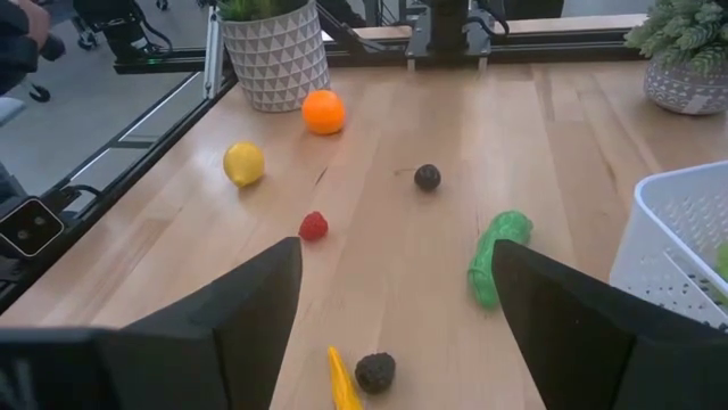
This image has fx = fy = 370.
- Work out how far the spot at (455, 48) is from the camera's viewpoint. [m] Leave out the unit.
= 0.558
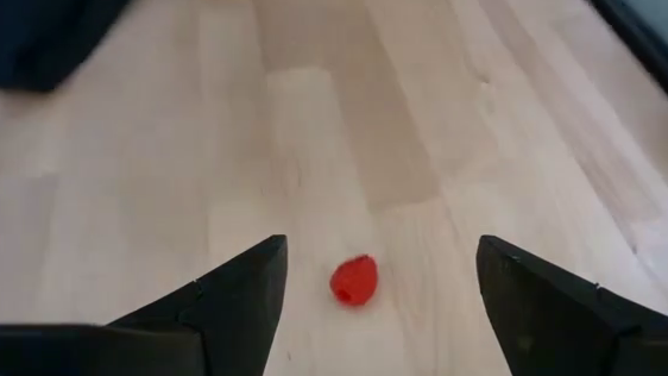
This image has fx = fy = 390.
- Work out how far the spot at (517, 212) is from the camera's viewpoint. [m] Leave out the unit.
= 0.225
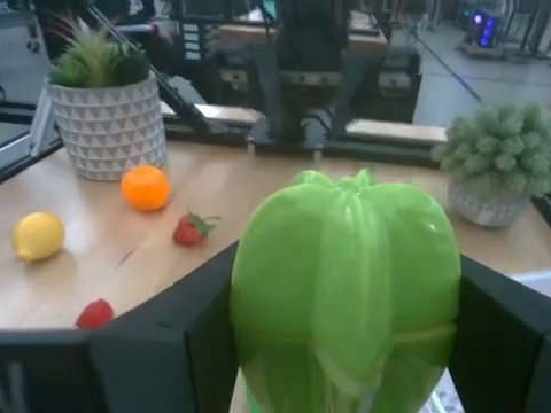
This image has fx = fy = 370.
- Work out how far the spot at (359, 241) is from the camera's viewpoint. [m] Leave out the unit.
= 0.072
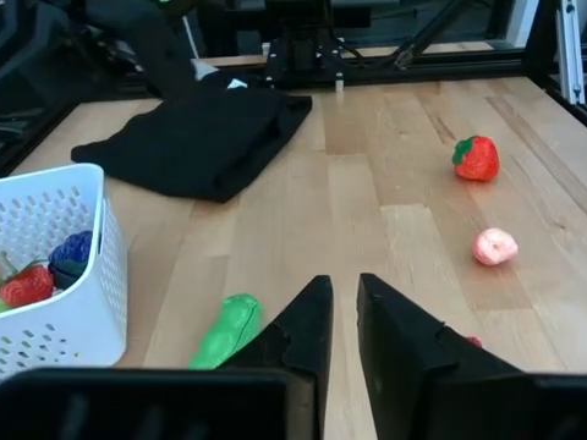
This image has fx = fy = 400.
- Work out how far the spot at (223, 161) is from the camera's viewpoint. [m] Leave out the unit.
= 0.431
